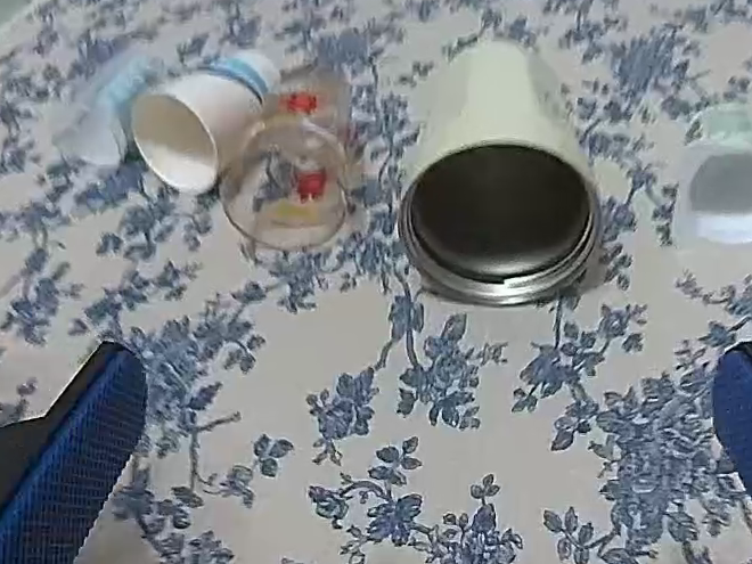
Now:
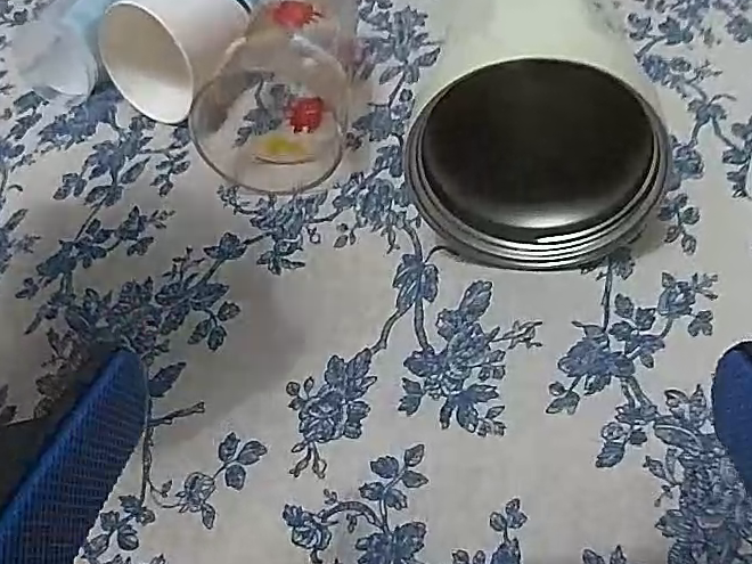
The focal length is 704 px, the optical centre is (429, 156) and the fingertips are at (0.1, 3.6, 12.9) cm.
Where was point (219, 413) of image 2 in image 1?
[252, 420]
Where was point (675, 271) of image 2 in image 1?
[612, 303]
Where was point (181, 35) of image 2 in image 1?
[209, 122]
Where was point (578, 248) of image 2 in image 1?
[534, 288]
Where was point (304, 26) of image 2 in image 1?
[311, 113]
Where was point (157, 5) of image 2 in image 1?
[187, 95]
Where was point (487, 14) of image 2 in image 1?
[459, 105]
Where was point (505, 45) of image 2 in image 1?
[474, 131]
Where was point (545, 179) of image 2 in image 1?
[507, 236]
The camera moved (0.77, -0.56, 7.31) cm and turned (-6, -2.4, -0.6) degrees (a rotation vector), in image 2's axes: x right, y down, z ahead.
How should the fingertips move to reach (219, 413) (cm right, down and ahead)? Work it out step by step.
Match in image 1: (252, 420)
Lens distortion: significant, but it mostly cancels in the depth
Without the rotation = (252, 420) rotated by (6, 2.4, 0.6) degrees = (286, 335)
Disparity in y = 335 − 413 = -78 px
Pixels from centre = 335 − 156 = 179 px
Depth = (focal length × move down − pixels from centre × move ahead) / disparity = (704 × (-0.56) − 179 × 7.31) / (-78) = (-394.24 − 1308.49) / (-78) = -1702.73 / (-78) = 21.8 cm
Right of the camera ≈ -7.1 cm
Down from the camera ≈ 8.6 cm
Offset = (right, down, depth) − fingertips = (-7.1, 8.6, 21.8) − (0.1, 3.6, 12.9) = (-7.2, 5.0, 8.9) cm
Would the fingertips close on that exact spot? no
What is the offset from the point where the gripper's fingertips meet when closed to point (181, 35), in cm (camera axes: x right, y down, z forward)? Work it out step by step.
Match in image 1: (209, 122)
Lens distortion: significant, but it mostly cancels in the depth
Without the rotation = (209, 122) rotated by (6, 2.4, 0.6) degrees = (240, 46)
Disparity in x = 240 − 181 = 59 px
Pixels from centre = 240 − 429 = -189 px
Depth = (focal length × move right − pixels from centre × move ahead) / disparity = (704 × 0.77 − (-189) × 7.31) / 59 = (542.08 − (-1381.59)) / 59 = 1923.67 / 59 = 32.6 cm
Right of the camera ≈ -12.1 cm
Down from the camera ≈ -5.9 cm
Offset = (right, down, depth) − fingertips = (-12.1, -5.9, 32.6) − (0.1, 3.6, 12.9) = (-12.2, -9.5, 19.7) cm
Would the fingertips close on that exact spot? no
